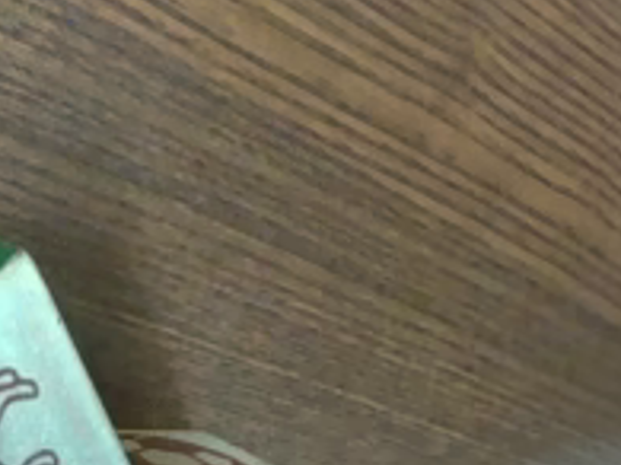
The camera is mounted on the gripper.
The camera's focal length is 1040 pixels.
The spot at pixel (106,195) and the spot at pixel (444,84) differ in depth, and the closer of them is the spot at pixel (106,195).
The vector from the spot at pixel (221,205) to the spot at pixel (227,409) has a length of 30 millimeters.
Of the spot at pixel (58,390) and the spot at pixel (227,409), the one farther from the camera is the spot at pixel (227,409).
From where the picture was taken, the spot at pixel (253,160) is about 148 millimeters away.
The spot at pixel (444,84) lies at a distance from the spot at pixel (253,160) of about 39 millimeters.
The 3D distance between the spot at pixel (106,195) and the spot at pixel (447,355) comes to 73 millimeters.
The spot at pixel (447,355) is at a depth of 181 millimeters.
